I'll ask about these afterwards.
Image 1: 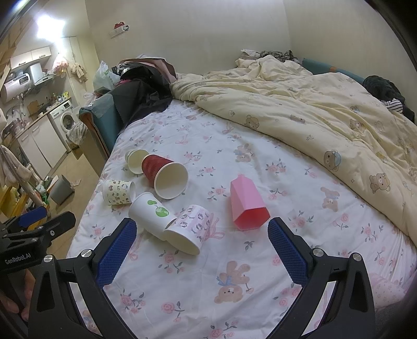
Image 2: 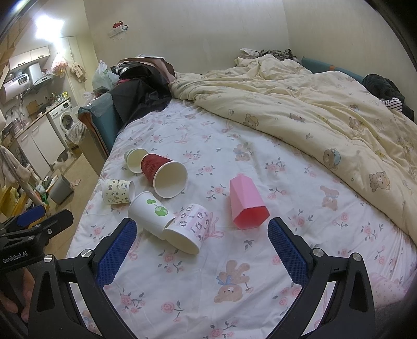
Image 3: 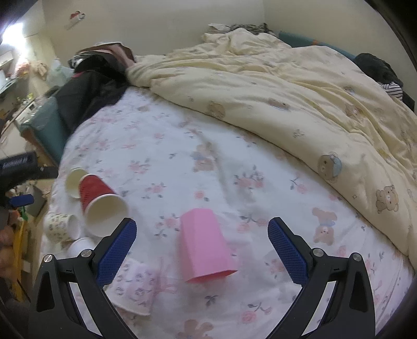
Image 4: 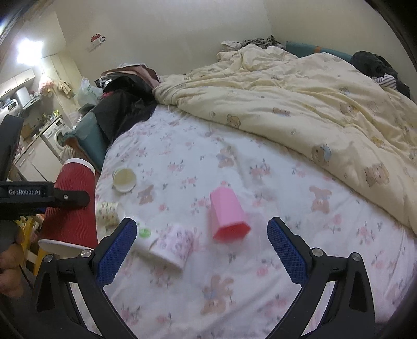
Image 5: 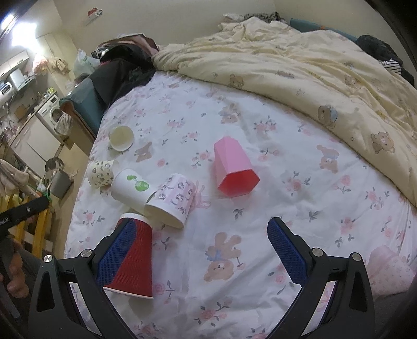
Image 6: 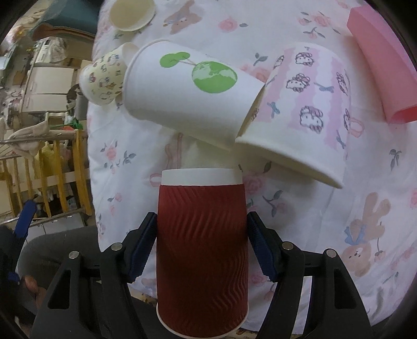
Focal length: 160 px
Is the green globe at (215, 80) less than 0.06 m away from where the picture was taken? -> Nope.
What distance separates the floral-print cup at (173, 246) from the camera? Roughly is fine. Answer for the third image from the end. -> 0.24 m.
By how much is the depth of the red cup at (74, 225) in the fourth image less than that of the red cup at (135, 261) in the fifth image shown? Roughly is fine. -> 0.05 m.
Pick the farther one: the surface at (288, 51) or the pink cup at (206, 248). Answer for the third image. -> The surface at (288, 51).
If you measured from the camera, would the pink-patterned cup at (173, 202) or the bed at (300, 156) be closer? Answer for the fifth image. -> The pink-patterned cup.
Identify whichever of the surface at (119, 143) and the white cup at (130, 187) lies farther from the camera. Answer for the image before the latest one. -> The surface at (119, 143).
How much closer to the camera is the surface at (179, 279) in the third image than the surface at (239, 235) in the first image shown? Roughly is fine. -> 0.08 m.
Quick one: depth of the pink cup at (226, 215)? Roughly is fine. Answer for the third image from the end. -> 0.25 m.
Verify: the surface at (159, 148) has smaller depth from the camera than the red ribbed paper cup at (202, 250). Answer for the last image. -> Nope.
